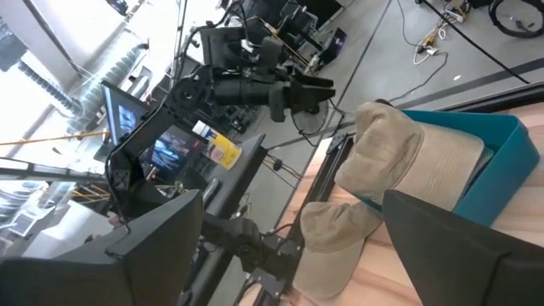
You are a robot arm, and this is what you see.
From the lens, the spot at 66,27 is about 3.53 m away.
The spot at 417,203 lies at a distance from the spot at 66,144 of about 5.14 m.
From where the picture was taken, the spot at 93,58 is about 4.33 m away.
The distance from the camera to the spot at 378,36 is 3.51 m.
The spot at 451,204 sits 0.36 m from the camera.
